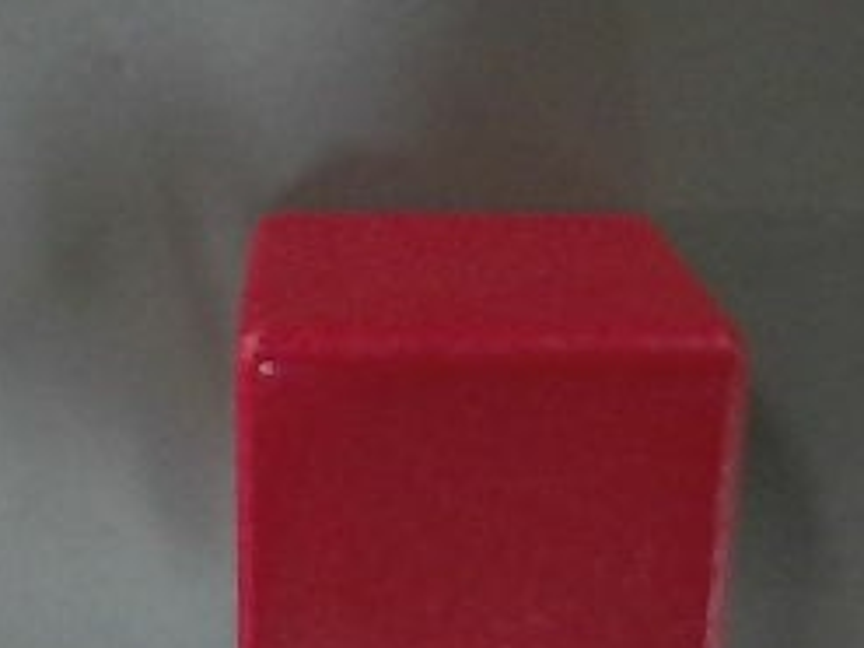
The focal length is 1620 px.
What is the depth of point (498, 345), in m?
0.154
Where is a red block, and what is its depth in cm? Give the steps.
Position in the image: (491, 404)
Edge pixels: (239, 499), (729, 499)
Apparent size = 729 − 239 = 490 px
Physical size ≈ 4.7 cm
Depth = focal length × physical size ÷ apparent size = 1620 × 4.7 ÷ 490 = 15.5 cm
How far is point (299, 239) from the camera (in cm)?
18.6
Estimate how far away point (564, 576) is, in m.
0.157
